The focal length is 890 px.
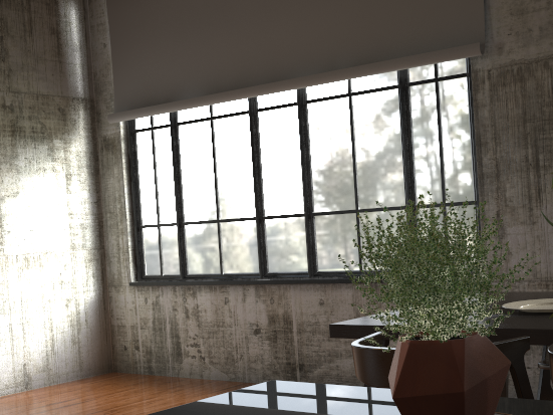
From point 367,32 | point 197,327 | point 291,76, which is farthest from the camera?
point 197,327

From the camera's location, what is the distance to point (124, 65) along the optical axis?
31.8ft

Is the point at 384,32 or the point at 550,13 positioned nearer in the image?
the point at 550,13

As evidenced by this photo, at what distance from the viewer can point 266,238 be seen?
862 centimetres

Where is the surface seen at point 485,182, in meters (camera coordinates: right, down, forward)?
(1.65, -0.20, 6.97)

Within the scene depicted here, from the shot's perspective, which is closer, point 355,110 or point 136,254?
point 355,110

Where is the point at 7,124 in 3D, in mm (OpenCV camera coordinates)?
(-2717, -840, 9228)

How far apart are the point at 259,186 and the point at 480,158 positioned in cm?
243

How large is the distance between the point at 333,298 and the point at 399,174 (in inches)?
50.8

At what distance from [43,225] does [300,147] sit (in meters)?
3.00

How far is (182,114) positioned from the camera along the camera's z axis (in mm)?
9330

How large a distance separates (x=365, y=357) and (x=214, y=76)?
5.58 m

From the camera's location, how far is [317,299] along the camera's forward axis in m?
8.10

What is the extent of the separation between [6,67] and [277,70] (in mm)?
2918

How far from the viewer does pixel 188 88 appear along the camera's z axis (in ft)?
29.7

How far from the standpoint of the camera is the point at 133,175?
980 cm

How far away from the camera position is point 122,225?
9834 millimetres

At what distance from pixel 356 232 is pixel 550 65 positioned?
228 cm

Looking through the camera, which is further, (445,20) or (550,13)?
(445,20)

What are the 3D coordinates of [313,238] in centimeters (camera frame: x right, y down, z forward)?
(35, 29, 823)

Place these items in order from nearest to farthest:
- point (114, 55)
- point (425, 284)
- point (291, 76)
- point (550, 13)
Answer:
1. point (425, 284)
2. point (550, 13)
3. point (291, 76)
4. point (114, 55)

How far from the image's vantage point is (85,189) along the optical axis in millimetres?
9899

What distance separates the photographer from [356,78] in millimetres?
7879
